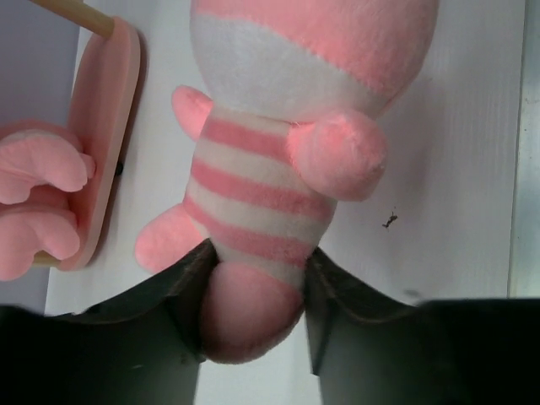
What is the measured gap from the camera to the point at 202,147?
135 millimetres

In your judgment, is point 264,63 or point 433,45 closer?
point 264,63

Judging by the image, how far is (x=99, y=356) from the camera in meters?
0.049

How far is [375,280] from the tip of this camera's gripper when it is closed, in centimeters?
12.0

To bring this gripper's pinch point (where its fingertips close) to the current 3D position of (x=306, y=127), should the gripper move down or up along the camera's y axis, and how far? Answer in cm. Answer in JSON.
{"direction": "up", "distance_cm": 4.3}

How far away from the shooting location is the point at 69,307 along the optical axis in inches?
21.35

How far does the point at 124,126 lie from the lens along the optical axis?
0.450m

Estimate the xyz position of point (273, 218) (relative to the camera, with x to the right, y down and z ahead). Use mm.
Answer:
(0, 4, 116)

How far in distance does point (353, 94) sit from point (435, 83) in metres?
0.155

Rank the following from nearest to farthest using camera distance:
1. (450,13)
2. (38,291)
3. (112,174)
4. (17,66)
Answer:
(450,13) → (112,174) → (17,66) → (38,291)

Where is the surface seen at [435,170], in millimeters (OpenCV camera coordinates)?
(107, -24, 215)

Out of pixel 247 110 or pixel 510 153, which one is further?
pixel 510 153

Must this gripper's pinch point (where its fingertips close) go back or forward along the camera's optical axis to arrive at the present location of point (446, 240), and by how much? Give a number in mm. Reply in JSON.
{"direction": "forward", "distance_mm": 58}

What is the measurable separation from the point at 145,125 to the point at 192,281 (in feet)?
1.316

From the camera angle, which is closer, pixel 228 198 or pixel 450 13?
pixel 228 198

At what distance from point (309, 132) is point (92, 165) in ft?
1.415

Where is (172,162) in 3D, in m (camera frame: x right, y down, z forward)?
(-0.120, -0.054, 0.397)

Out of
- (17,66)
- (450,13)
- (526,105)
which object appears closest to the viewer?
(526,105)

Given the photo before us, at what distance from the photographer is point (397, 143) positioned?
232 mm

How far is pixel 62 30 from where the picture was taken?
608 millimetres

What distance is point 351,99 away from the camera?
4.01 inches

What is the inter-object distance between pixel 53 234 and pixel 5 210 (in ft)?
0.196

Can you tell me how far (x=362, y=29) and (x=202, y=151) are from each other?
74mm

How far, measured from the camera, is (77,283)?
532 mm

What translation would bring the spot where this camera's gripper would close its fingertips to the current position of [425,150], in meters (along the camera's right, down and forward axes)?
(0.109, -0.054, 0.071)

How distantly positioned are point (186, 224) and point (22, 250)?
1.203 ft

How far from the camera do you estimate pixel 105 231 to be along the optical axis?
48.6 centimetres
